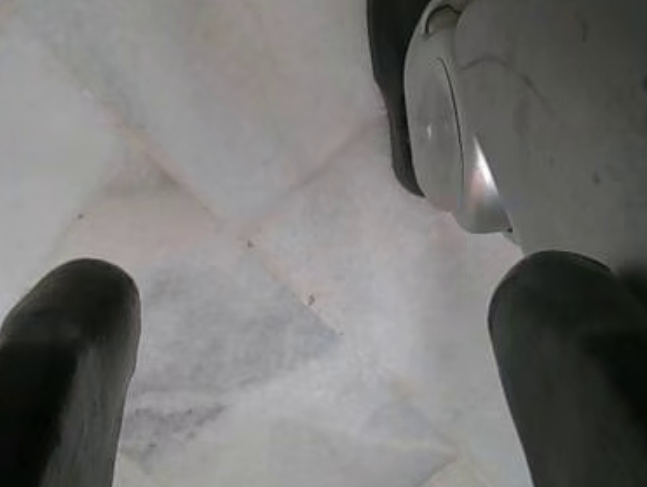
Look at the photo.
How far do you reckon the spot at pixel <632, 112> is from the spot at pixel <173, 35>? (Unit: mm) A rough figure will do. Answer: Around 493 mm.
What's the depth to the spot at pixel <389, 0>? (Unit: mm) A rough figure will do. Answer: Around 532 mm.
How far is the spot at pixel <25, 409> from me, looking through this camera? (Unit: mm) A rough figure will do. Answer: Around 64 mm.
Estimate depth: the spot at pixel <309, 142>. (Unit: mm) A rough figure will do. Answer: Around 583 mm.
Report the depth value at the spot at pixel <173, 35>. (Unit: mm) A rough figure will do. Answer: Around 550 mm.
